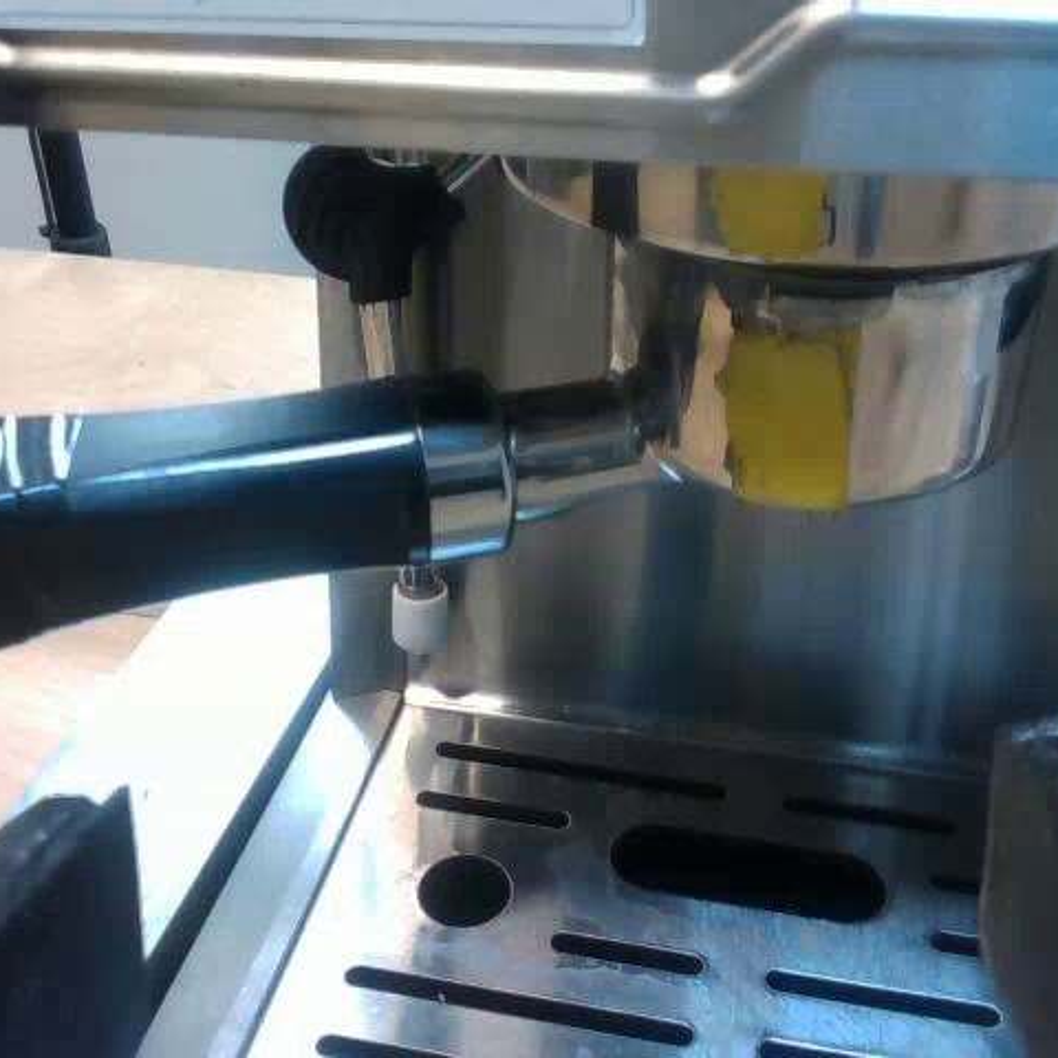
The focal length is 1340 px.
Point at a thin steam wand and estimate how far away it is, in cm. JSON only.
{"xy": [411, 607], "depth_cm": 29.9}
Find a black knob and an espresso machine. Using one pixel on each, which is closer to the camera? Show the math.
Black knob: at (353, 210), depth ≈ 25.1 cm
Espresso machine: at (474, 56), depth ≈ 13.1 cm
Depths: 13.1 < 25.1
Closer: espresso machine
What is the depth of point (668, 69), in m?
0.128
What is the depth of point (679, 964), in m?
0.259
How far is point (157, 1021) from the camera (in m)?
0.256
